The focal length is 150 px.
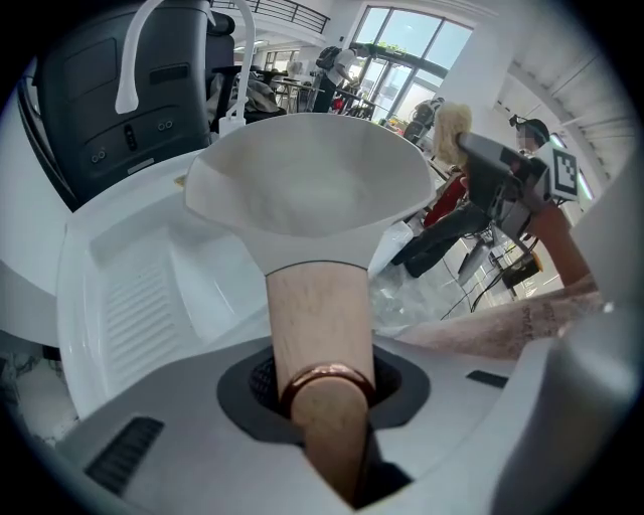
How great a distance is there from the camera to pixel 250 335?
0.162 meters

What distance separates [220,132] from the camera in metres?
0.220

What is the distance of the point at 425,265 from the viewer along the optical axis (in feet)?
5.228

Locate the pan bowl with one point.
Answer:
(308, 191)

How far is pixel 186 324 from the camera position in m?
0.157
